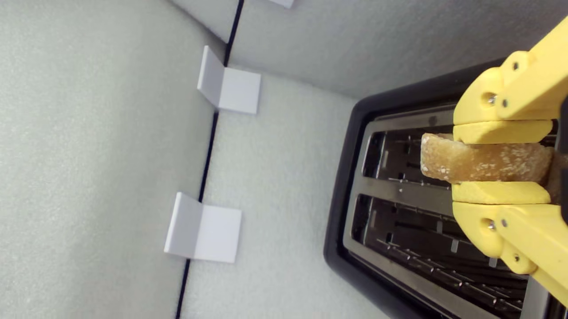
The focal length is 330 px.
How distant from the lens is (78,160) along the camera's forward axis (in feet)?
1.028

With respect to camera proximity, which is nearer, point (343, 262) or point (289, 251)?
point (343, 262)

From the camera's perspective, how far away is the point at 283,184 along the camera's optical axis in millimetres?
506

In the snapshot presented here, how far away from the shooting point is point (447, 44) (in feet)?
1.510

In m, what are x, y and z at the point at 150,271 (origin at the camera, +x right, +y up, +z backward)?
(-0.137, -0.115, -0.366)

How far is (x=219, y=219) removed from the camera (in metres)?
0.457

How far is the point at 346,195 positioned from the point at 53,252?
309 millimetres

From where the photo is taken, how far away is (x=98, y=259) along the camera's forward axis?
31.3 centimetres

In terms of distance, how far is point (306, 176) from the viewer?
1.706ft

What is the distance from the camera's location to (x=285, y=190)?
50.3cm

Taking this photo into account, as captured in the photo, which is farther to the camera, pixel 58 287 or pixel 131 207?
pixel 131 207

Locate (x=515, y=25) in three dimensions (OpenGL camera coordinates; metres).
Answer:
(0.301, 0.177, -0.412)

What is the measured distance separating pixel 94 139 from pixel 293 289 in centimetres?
30.8

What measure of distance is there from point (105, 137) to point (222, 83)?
0.237 m

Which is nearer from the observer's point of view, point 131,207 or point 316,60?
point 131,207

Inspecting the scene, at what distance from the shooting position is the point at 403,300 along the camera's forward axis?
0.288 metres

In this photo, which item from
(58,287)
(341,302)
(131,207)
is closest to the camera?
(58,287)

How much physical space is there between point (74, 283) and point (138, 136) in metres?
0.160

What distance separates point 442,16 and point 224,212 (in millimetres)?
380

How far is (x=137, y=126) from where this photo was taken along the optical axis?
375mm

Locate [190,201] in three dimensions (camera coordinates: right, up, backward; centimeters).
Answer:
(-11.1, -4.5, -43.0)

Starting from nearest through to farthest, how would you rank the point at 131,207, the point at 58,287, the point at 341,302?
the point at 58,287
the point at 131,207
the point at 341,302

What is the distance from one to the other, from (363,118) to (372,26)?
0.429ft
